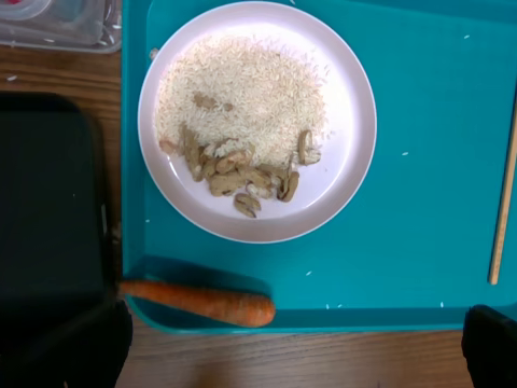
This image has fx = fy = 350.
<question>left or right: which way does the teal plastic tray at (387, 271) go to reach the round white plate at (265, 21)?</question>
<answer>left</answer>
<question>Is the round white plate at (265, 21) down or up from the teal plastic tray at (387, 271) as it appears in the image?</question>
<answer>up</answer>
